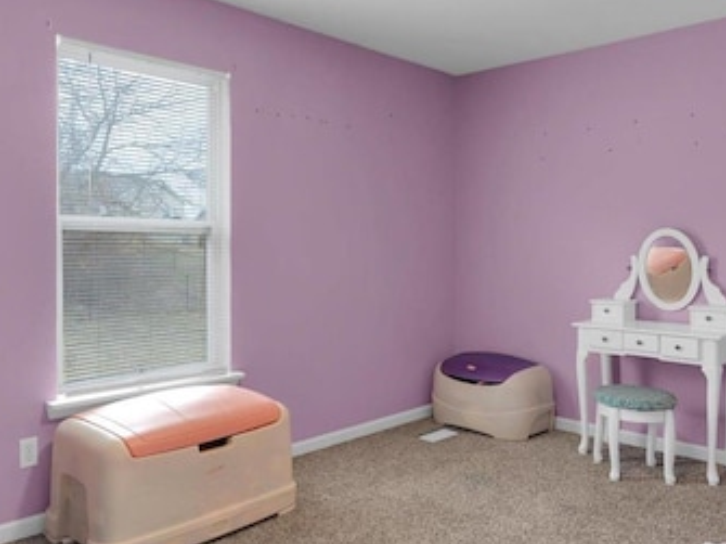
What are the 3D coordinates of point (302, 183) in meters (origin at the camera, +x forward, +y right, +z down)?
(3.85, -0.35, -0.50)

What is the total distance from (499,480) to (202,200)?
205 centimetres

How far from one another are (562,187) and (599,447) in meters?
1.59

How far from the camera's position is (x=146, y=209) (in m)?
3.22

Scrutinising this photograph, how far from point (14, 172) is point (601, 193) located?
3.21 m

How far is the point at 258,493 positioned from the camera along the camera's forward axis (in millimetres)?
2903

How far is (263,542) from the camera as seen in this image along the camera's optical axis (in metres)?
2.74

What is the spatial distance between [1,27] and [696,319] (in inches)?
139

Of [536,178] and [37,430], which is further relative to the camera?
[536,178]

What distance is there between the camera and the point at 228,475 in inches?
110

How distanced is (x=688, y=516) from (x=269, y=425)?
6.04 ft

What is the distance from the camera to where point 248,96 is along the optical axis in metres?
3.54

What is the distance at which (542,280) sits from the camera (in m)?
4.48

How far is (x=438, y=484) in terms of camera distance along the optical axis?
135 inches

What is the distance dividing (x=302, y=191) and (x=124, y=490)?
1931 millimetres

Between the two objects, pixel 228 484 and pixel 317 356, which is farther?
pixel 317 356

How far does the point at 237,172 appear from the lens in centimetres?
351

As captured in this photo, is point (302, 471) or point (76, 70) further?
point (302, 471)

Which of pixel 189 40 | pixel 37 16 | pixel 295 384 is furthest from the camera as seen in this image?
pixel 295 384

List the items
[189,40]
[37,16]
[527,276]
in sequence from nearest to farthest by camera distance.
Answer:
[37,16], [189,40], [527,276]

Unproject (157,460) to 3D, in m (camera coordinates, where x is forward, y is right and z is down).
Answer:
(2.55, -0.77, 0.70)

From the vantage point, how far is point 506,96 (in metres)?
4.61

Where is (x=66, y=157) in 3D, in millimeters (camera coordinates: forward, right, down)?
(2922, -1287, -499)
